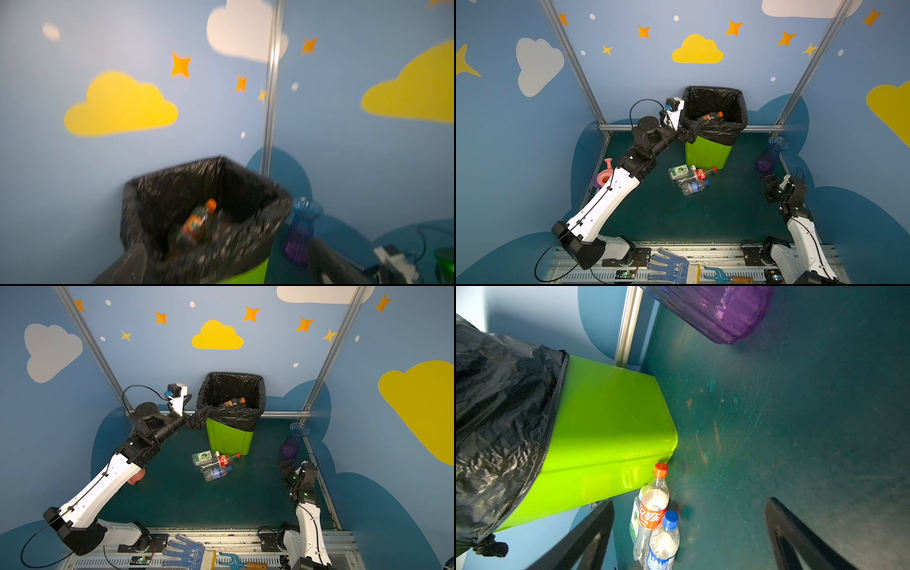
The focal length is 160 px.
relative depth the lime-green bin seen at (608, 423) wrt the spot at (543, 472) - 6 centimetres
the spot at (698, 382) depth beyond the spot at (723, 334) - 10 centimetres
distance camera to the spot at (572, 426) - 24 centimetres
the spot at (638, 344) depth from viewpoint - 50 centimetres
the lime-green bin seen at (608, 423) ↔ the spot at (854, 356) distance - 32 centimetres
